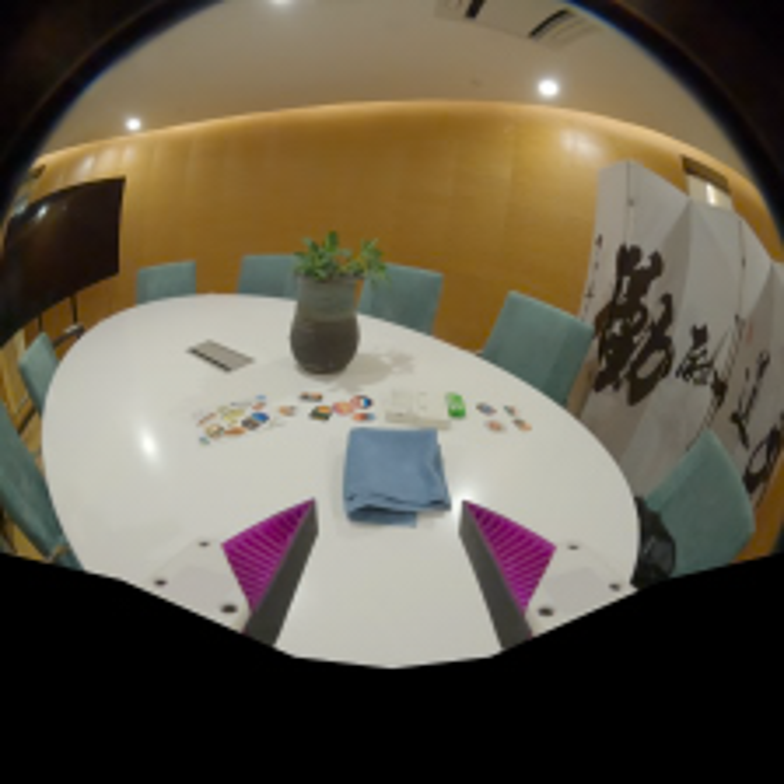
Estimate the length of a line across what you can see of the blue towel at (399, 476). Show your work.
Physical size ≈ 17.0 cm
Edge pixels: (344, 476), (442, 476)
Apparent size = 442 - 344 = 98 px
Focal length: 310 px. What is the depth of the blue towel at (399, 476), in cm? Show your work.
Distance from the camera = focal length · physical size / apparent size = 310 · 17.0 / 98 = 53.8 cm
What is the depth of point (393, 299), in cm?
174.6
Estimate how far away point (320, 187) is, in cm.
261.5
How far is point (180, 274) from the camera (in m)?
1.649
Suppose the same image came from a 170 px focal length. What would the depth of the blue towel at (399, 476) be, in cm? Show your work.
Distance from the camera = focal length · physical size / apparent size = 170 · 17.0 / 98 = 29.5 cm
